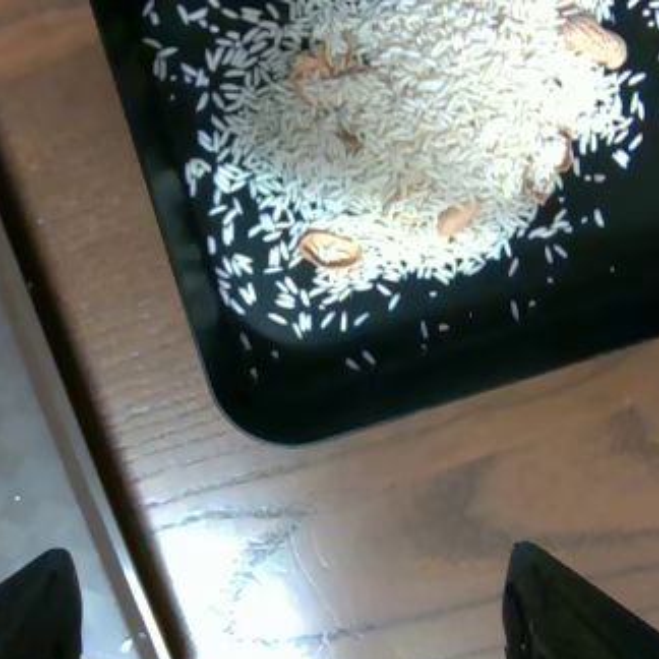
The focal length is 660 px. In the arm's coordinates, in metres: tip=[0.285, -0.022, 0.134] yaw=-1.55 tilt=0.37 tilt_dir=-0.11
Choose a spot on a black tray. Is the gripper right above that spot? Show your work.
Black tray: pixel (306, 415)
Where the gripper would land: (259, 433)
Offset right in the image ≈ 0.015 m
Offset up in the image ≈ 0.009 m
Image right, in the arm's axes = (cos(yaw), sin(yaw)) = (cos(-1.55), sin(-1.55)) = (0.021, -1.000)
Image up, in the arm's axes = (-sin(yaw), cos(yaw)) = (1.000, 0.021)
Move = offset right * image right + offset up * image up = 0.015 * (0.021, -1.000) + 0.009 * (1.000, 0.021) = (0.009, -0.015) m
New position = tip + move = (0.285, -0.022) + (0.009, -0.015) = (0.294, -0.037) m
Distance to move = sqrt(0.009^2 + (-0.015)^2) = 0.017 m
Lined up (within 0.02 m)? 0.017 < 0.02, so yes
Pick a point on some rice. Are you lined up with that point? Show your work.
Rice: pixel (428, 143)
Where the gripper would land: (259, 433)
Offset right in the image ≈ 0.055 m
Offset up in the image ≈ 0.101 m
Image right, in the arm's axes = (cos(yaw), sin(yaw)) = (cos(-1.55), sin(-1.55)) = (0.021, -1.000)
Image up, in the arm's axes = (-sin(yaw), cos(yaw)) = (1.000, 0.021)
Move = offset right * image right + offset up * image up = 0.055 * (0.021, -1.000) + 0.101 * (1.000, 0.021) = (0.102, -0.053) m
New position = tip + move = (0.285, -0.022) + (0.102, -0.053) = (0.387, -0.075) m
Distance to move = sqrt(0.102^2 + (-0.053)^2) = 0.115 m
Lined up (within 0.02 m)? 0.115 >= 0.02, so no
